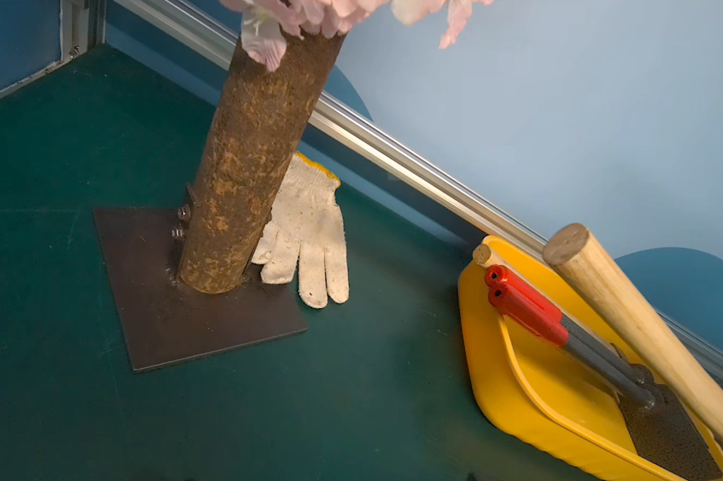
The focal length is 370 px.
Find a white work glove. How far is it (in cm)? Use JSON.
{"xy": [305, 226], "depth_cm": 39.8}
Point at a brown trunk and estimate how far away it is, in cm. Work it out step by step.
Location: (265, 106)
Edge pixels: (208, 136), (286, 169)
Size in pixels = sqrt((286 - 208)**2 + (169 - 136)**2) = 85 px
Actual size ~ 4.9 cm
Depth = focal length * actual size / size in pixels = 370 * 4.9 / 85 = 21.3 cm
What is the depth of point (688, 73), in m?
0.397
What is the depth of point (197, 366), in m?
0.260
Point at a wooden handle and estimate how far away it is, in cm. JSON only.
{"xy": [575, 253], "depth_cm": 27.9}
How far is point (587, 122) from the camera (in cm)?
44.3
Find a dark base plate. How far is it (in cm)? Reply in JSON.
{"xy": [182, 324], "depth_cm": 27.0}
